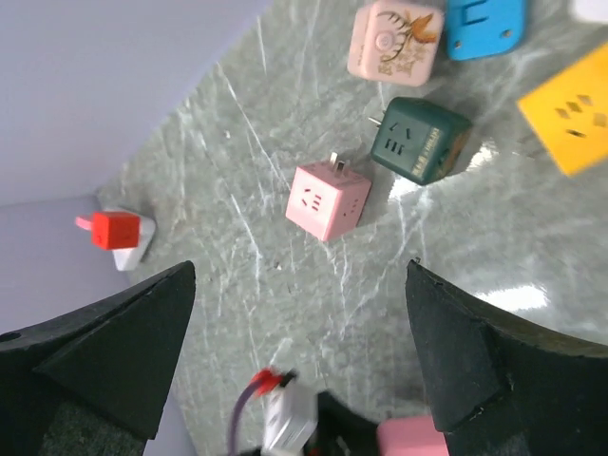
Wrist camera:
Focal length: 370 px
Can you confirm whether the gripper is to the right of the dark green cube-shaped socket? Yes or no? Answer: no
In the picture, would the dark green cube-shaped socket be moved right or left to get to the pink plug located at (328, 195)? Answer: left
